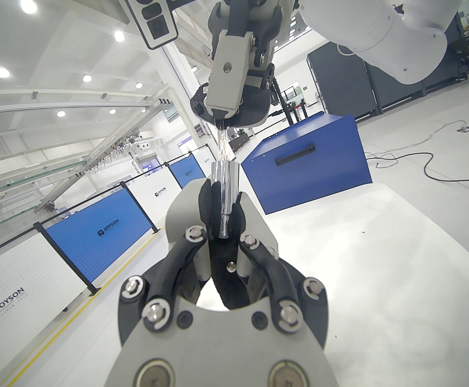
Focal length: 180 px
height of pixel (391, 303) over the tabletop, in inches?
0.0 inches
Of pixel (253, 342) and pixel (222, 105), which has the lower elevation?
pixel (253, 342)
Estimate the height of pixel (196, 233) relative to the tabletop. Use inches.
11.1 inches
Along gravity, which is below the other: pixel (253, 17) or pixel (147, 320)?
pixel (147, 320)
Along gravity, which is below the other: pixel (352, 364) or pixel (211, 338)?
pixel (352, 364)
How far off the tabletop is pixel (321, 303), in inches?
9.5 inches
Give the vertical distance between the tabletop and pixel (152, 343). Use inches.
10.6 inches
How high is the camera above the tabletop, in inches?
12.3 inches
